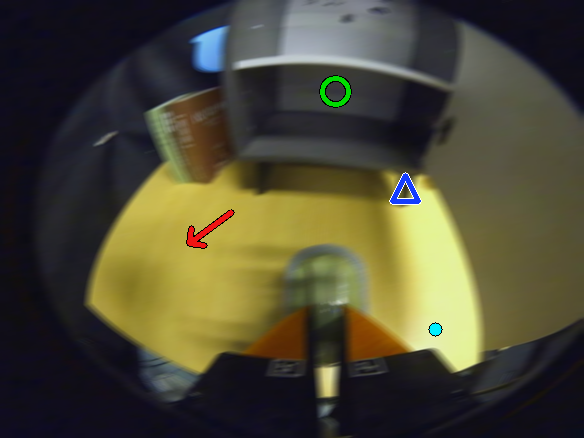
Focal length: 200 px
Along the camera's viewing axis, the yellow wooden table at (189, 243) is 362 millimeters out.
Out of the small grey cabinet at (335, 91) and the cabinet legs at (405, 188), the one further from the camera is the small grey cabinet.
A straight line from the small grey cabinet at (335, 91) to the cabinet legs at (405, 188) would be 368 millimeters long.
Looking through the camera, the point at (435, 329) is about 204 millimeters away.
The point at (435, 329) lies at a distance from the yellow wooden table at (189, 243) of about 476 millimeters.
